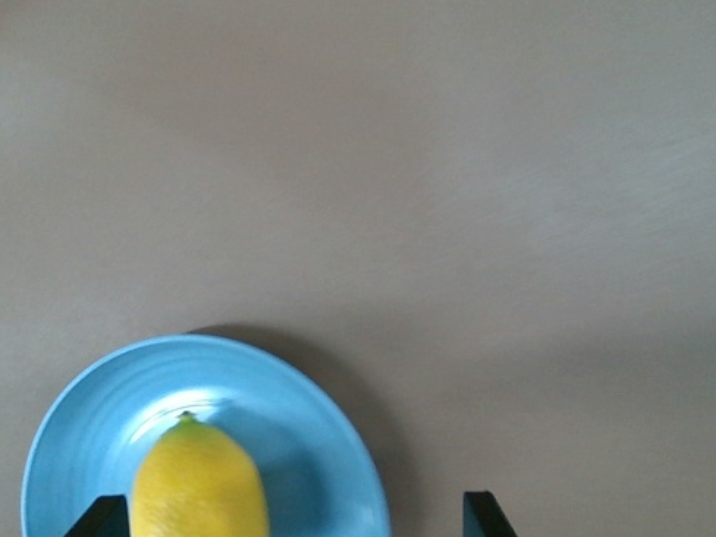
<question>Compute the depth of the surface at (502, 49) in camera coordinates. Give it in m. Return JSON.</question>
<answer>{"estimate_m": 0.271}</answer>
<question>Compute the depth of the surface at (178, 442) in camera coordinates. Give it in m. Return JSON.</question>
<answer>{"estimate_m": 0.258}</answer>
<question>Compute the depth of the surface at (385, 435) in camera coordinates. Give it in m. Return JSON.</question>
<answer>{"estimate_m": 0.280}</answer>
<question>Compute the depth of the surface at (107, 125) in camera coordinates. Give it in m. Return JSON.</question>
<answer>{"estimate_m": 0.304}</answer>
